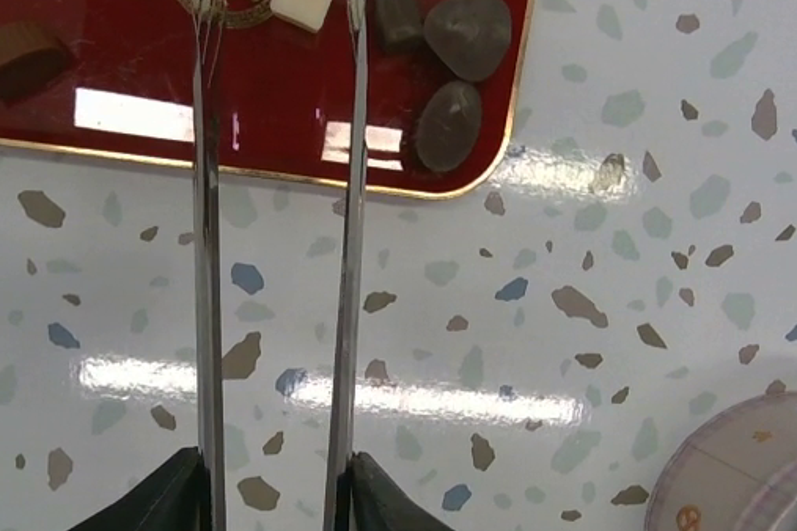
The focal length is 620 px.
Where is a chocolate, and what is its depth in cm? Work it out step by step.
Position in the image: (447, 132)
Edge pixels: (428, 169), (470, 85)
Apparent size = √((470 − 428)² + (169 − 85)²) = 94 px
Physical size ≈ 3.6 cm
Distance = focal length × physical size / apparent size = 620 × 3.6 / 94 = 23.7 cm
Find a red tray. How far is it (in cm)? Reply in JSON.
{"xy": [118, 106], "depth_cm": 25.2}
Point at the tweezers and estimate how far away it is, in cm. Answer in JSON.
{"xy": [209, 297], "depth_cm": 27.3}
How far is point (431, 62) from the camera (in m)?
0.253
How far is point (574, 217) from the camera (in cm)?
27.4
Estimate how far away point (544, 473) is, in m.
0.300
